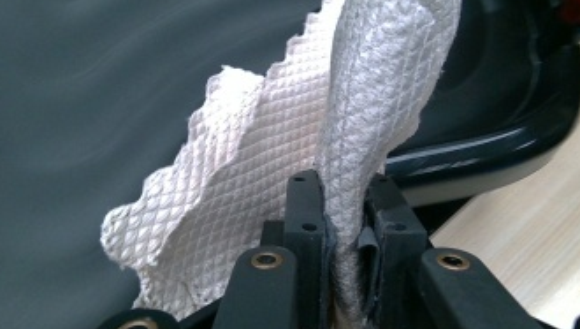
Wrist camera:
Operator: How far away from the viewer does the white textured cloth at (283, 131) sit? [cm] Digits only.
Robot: 13.6
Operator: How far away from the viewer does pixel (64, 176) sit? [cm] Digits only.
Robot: 26.0
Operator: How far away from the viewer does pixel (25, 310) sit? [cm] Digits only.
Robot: 21.6
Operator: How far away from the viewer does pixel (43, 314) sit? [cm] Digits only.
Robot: 21.4
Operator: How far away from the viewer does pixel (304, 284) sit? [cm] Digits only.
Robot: 8.0
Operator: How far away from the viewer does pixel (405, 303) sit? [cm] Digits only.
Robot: 7.8
